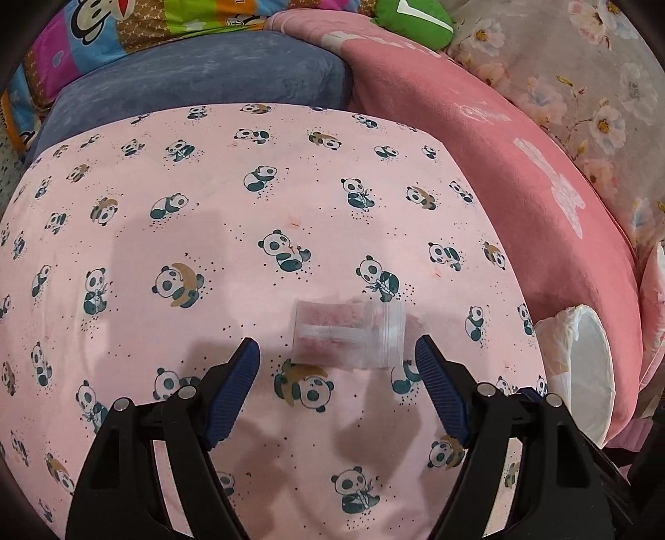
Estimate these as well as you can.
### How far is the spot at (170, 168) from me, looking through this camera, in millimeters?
approx. 177 millimeters

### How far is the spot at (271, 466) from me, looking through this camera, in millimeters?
approx. 109 millimeters

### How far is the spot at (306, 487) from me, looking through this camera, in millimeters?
approx. 108 millimeters

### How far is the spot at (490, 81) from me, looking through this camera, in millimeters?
approx. 674 millimeters

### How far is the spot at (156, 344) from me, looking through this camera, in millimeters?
approx. 120 millimeters

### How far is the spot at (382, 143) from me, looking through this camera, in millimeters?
approx. 267 millimeters

